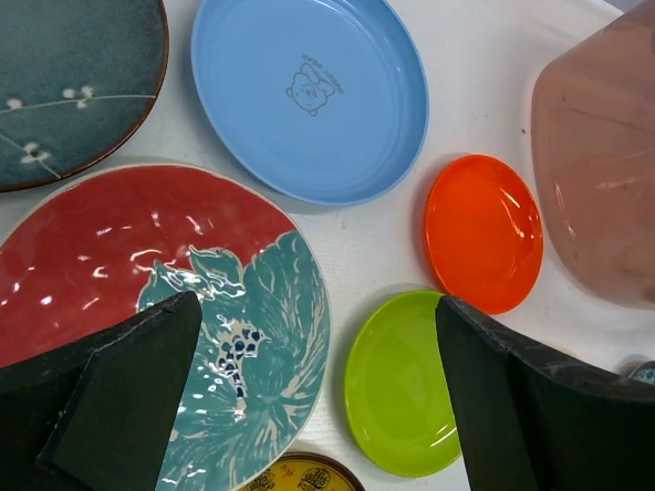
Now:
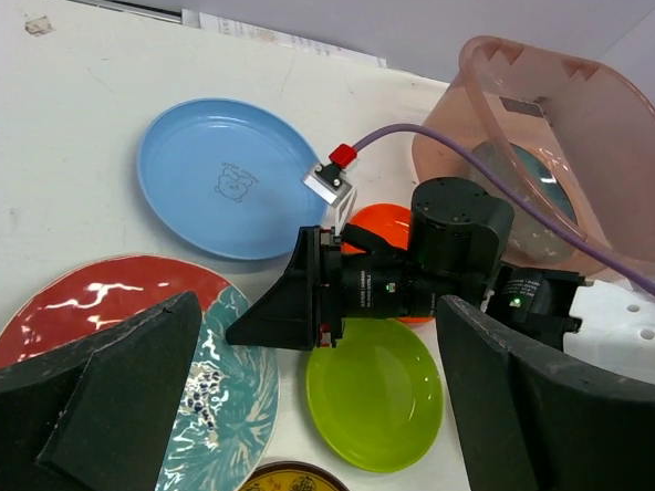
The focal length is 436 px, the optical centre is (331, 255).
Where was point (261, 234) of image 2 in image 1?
[332, 167]
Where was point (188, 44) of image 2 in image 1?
out of view
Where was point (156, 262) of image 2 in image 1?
[198, 185]
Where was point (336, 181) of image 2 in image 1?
moved
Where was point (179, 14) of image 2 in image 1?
out of view
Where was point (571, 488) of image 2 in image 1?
on the gripper
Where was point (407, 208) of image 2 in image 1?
[507, 164]
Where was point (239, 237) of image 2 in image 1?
[305, 165]
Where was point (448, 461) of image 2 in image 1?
hidden
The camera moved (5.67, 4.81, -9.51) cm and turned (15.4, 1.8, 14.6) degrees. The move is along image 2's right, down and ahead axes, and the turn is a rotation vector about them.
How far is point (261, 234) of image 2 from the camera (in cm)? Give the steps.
Same point in image 1: (332, 167)
Lens distortion: small
With the camera's turn undone = (332, 167) rotated by (-15.4, -1.8, -14.6) degrees = (311, 288)
Shift in y = 288 − 234 = 54 px
Pixels from centre = 288 − 255 = 33 px
Depth = (focal length × move down − pixels from centre × move ahead) / shift = (436 × 4.81 − 33 × (-9.51)) / 54 = (2097.16 − (-313.83)) / 54 = 2410.99 / 54 = 44.6 cm
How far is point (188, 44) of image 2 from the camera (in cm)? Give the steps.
Same point in image 1: out of view, so can't triangulate
Depth ≈ 53.4 cm
